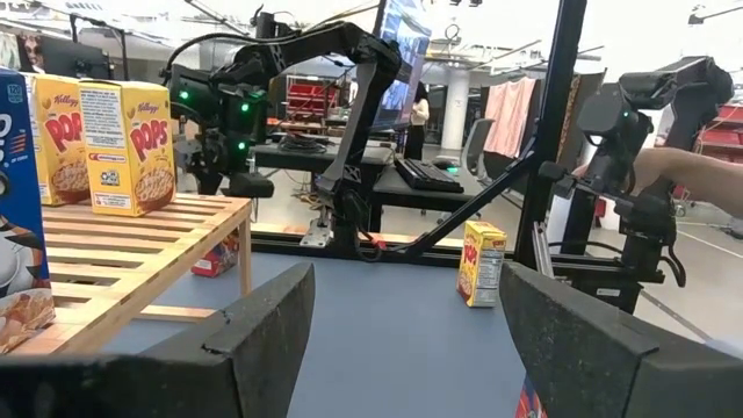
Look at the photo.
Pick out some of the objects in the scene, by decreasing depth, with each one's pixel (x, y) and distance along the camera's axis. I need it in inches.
pink cloth: [507, 103], 215.1 in
computer monitor: [49, 55], 129.2 in
black keyboard: [418, 174], 46.5 in
red cereal box: [223, 257], 24.4 in
yellow cereal box: [482, 256], 22.2 in
yellow cereal box: [55, 113], 14.0 in
yellow cereal box: [127, 124], 13.1 in
wooden slatted rack: [107, 272], 9.8 in
blue cereal box: [26, 297], 6.9 in

